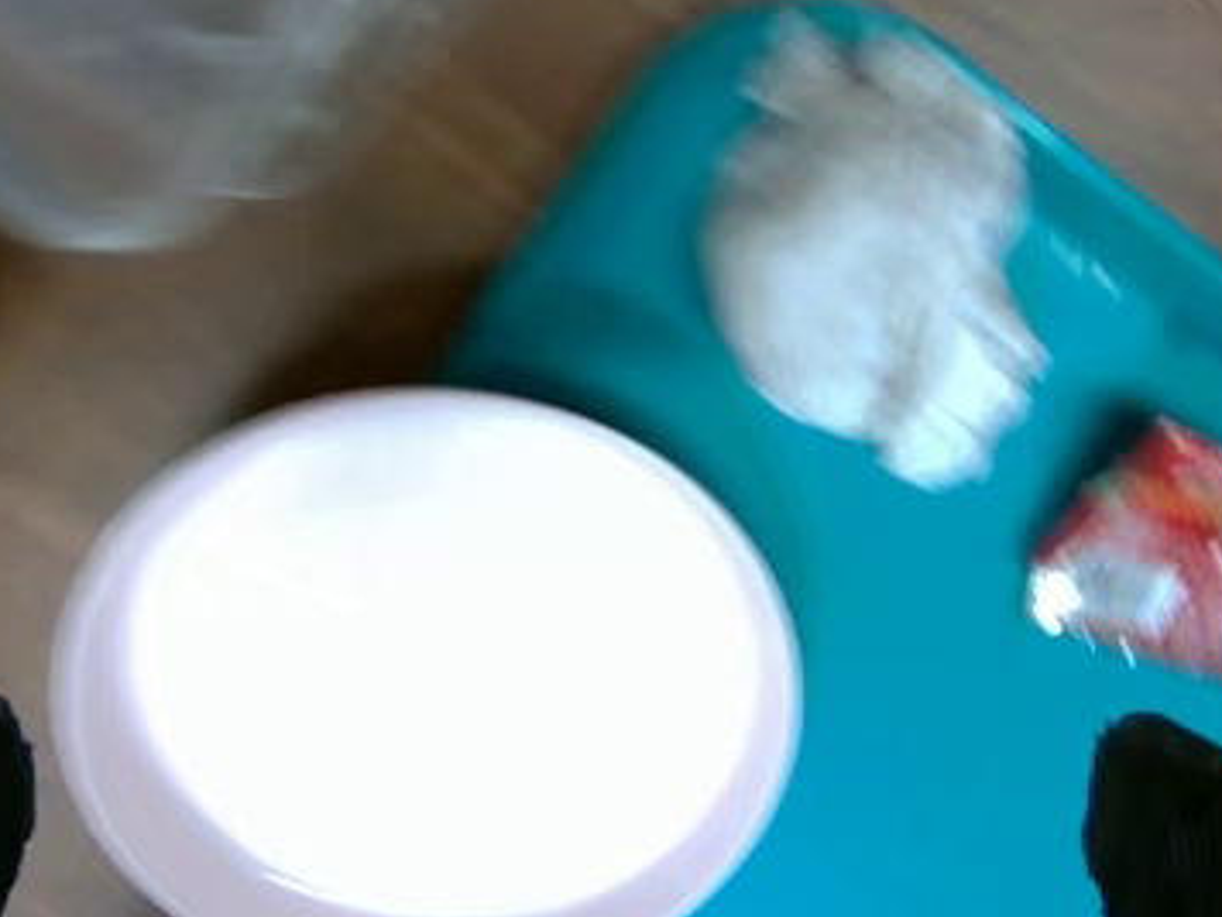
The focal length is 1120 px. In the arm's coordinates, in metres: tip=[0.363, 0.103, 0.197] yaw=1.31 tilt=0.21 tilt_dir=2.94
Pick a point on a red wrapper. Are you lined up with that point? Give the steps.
Red wrapper: at (1196, 568)
Where the gripper would land: (570, 302)
Error right in the picture ≈ 0.162 m
Error up in the picture ≈ -0.062 m
Picture right, in the arm's axes = (cos(yaw), sin(yaw)) = (cos(1.31), sin(1.31)) = (0.258, 0.966)
Picture up, in the arm's axes = (-sin(yaw), cos(yaw)) = (-0.966, 0.258)
Move = error right × picture right + error up × picture up = 0.162 × (0.258, 0.966) + (-0.062) × (-0.966, 0.258) = (0.102, 0.140) m
New position = tip + move = (0.363, 0.103) + (0.102, 0.140) = (0.465, 0.243) m
Distance to move = √(0.102² + 0.140²) = 0.173 m
Lined up (within 0.02 m)? 0.173 ≥ 0.02, so no
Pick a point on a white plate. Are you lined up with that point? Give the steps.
White plate: at (427, 643)
Where the gripper would land: (570, 302)
Error right in the picture ≈ -0.036 m
Error up in the picture ≈ -0.093 m
Picture right, in the arm's axes = (cos(yaw), sin(yaw)) = (cos(1.31), sin(1.31)) = (0.258, 0.966)
Picture up, in the arm's axes = (-sin(yaw), cos(yaw)) = (-0.966, 0.258)
Move = error right × picture right + error up × picture up = -0.036 × (0.258, 0.966) + (-0.093) × (-0.966, 0.258) = (0.081, -0.059) m
New position = tip + move = (0.363, 0.103) + (0.081, -0.059) = (0.444, 0.044) m
Distance to move = √(0.081² + (-0.059)²) = 0.100 m
Lined up (within 0.02 m)? 0.100 ≥ 0.02, so no
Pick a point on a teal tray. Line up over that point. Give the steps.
Teal tray: at (914, 874)
Where the gripper would land: (570, 302)
Error right in the picture ≈ 0.106 m
Error up in the picture ≈ -0.171 m
Picture right, in the arm's axes = (cos(yaw), sin(yaw)) = (cos(1.31), sin(1.31)) = (0.258, 0.966)
Picture up, in the arm's axes = (-sin(yaw), cos(yaw)) = (-0.966, 0.258)
Move = error right × picture right + error up × picture up = 0.106 × (0.258, 0.966) + (-0.171) × (-0.966, 0.258) = (0.193, 0.058) m
New position = tip + move = (0.363, 0.103) + (0.193, 0.058) = (0.556, 0.161) m
Distance to move = √(0.193² + 0.058²) = 0.202 m
Lined up to begin with (within 0.02 m)? 0.202 ≥ 0.02, so no
